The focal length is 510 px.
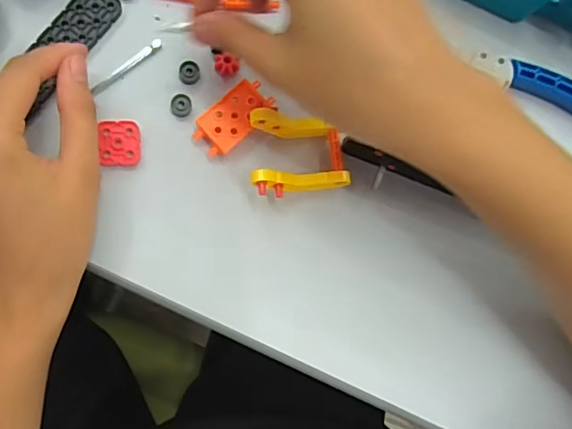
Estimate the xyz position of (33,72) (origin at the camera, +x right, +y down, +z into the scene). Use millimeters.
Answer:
(-123, -69, 240)

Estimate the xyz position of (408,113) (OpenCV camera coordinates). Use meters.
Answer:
(0.048, -0.040, 0.218)

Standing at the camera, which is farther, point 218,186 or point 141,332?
point 141,332

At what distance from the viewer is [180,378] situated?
556 mm

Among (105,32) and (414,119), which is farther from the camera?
(105,32)

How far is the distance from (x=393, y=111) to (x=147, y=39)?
0.530ft

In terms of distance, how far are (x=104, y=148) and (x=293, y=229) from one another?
0.391 feet

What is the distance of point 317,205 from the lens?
1.009 feet

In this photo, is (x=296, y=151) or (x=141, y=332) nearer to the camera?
(x=296, y=151)

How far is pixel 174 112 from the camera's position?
11.74 inches

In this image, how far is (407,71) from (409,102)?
0.012 m

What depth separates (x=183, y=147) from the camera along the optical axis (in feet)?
0.981

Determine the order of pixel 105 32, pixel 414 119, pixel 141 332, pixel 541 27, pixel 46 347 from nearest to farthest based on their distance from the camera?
pixel 414 119, pixel 46 347, pixel 105 32, pixel 541 27, pixel 141 332

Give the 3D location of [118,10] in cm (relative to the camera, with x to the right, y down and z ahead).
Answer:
(-9.9, -12.0, 30.0)

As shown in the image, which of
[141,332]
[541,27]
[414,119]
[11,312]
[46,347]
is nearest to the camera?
[414,119]

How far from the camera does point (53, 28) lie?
289 millimetres

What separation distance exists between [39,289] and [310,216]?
0.156 meters

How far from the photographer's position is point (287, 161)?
0.307 meters

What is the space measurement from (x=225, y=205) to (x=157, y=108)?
0.069m

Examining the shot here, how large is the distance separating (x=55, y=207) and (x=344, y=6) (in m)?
0.156

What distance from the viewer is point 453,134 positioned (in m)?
0.220

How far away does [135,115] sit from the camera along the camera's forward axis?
0.295 meters

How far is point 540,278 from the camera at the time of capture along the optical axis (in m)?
0.261
